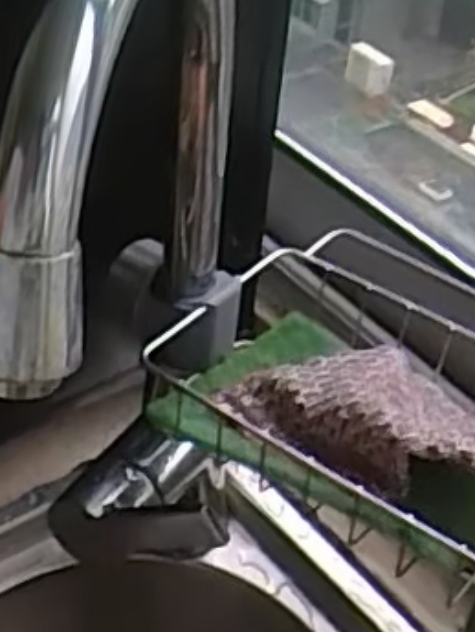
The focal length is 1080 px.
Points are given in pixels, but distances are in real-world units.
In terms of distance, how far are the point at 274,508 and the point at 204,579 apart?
0.197 meters

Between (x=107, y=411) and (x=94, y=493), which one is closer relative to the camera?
(x=94, y=493)

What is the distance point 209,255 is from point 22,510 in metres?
0.190

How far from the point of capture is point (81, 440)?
0.612 m

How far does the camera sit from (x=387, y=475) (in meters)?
0.420

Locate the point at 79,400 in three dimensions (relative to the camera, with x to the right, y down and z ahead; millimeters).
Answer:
(-88, 47, 599)

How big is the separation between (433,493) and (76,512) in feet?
0.528

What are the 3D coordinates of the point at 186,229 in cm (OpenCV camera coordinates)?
(-2.2, -3.7, 46.1)

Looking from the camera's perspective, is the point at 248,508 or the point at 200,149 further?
the point at 248,508

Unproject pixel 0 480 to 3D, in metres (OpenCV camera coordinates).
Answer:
(-0.131, 0.092, 0.594)

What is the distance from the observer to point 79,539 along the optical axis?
0.483m

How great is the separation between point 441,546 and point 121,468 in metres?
0.174

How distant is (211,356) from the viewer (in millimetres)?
486

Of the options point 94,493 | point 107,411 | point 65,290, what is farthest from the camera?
point 107,411

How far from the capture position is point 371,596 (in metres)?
0.542

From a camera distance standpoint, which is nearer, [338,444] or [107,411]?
[338,444]

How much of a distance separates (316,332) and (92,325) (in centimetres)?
16.6

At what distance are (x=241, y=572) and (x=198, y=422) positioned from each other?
0.501 feet

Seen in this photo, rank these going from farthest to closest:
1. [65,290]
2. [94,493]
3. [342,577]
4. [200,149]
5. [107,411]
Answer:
[107,411] → [342,577] → [94,493] → [200,149] → [65,290]

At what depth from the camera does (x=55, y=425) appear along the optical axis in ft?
2.014

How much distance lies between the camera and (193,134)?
0.415 meters

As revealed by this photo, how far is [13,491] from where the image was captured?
591mm

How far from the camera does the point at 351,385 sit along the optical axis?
0.441 m
